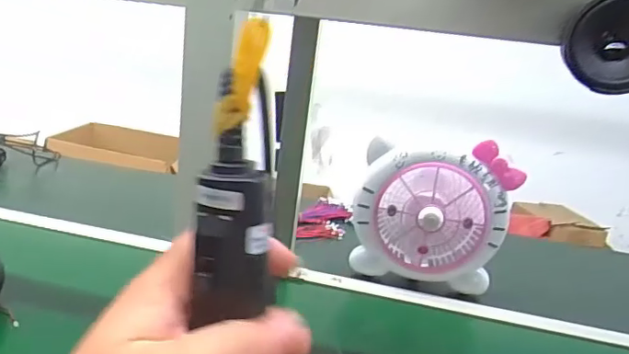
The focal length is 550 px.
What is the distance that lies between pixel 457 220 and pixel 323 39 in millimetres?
1739

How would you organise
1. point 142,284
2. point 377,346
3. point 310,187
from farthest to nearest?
point 310,187 → point 377,346 → point 142,284

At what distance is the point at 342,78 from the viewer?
241.2cm

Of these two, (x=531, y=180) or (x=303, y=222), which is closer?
(x=303, y=222)

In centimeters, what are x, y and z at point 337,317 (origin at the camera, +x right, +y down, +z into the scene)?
(4.4, 27.1, 105.8)

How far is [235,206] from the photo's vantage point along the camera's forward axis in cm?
21.6

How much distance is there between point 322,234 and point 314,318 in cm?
17.7

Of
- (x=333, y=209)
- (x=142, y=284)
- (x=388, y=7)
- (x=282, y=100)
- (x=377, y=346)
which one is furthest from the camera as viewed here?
(x=333, y=209)

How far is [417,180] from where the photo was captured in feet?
3.219

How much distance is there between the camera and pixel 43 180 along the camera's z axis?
1.330 m

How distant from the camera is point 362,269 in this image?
97.3 centimetres

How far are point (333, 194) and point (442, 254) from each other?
1391 mm

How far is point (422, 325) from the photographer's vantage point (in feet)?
3.295

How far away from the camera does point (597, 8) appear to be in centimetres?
37.1

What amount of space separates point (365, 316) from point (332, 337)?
0.324 feet

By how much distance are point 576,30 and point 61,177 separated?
4.159 feet

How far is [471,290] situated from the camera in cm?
92.4

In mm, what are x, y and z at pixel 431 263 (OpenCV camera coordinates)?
(215, 160, 1035)

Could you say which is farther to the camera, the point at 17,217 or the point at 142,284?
the point at 17,217

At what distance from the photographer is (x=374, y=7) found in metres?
0.447

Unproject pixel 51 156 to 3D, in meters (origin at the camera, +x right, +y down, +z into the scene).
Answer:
(-0.694, -0.054, 1.399)

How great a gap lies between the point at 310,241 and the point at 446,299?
1.120 ft
